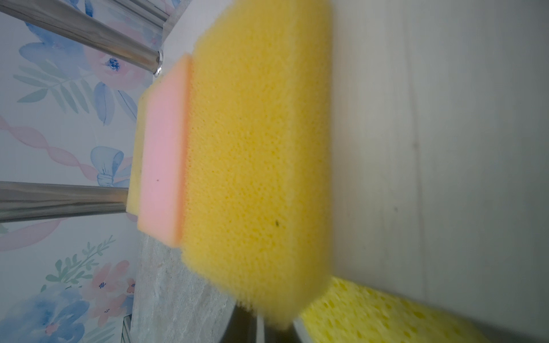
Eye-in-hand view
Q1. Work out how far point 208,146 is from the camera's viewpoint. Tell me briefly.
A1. About 91 millimeters.

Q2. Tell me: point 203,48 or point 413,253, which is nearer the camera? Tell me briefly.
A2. Pretty sure it's point 413,253.

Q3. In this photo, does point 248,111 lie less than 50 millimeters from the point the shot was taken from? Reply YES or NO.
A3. NO

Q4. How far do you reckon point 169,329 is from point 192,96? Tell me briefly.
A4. ~359 millimeters

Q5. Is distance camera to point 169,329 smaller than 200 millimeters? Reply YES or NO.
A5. NO

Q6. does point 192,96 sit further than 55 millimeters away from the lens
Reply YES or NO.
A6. YES

